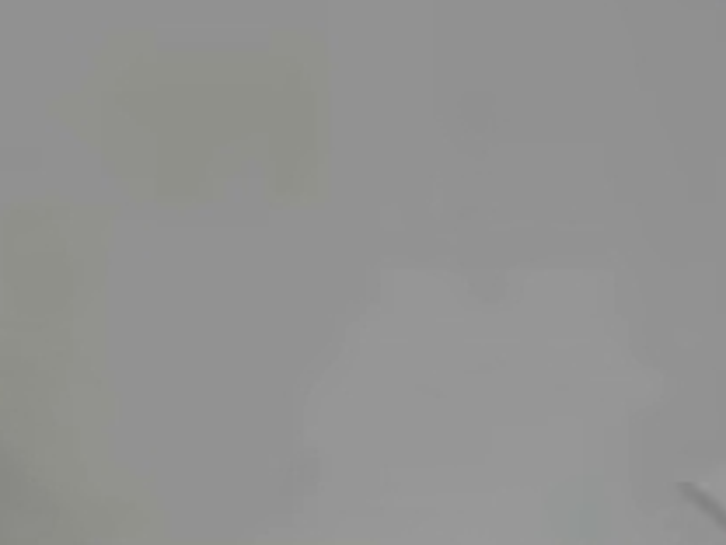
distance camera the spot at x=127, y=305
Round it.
71 centimeters
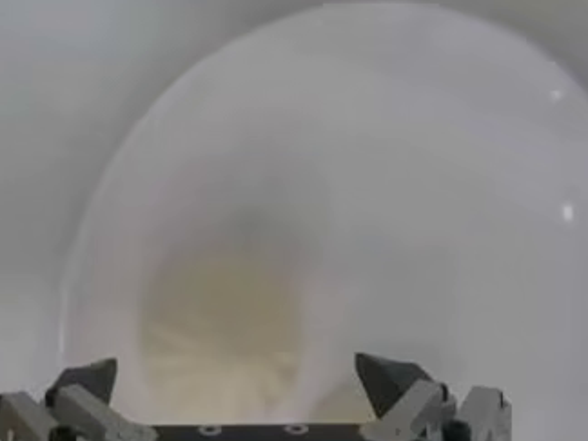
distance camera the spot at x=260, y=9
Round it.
29 centimeters
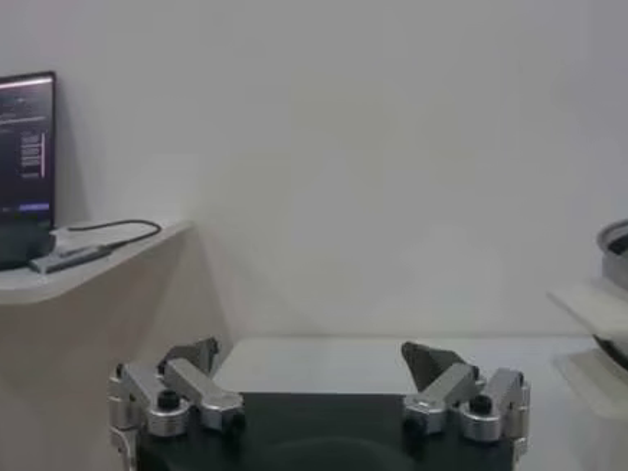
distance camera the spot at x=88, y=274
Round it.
49 centimeters
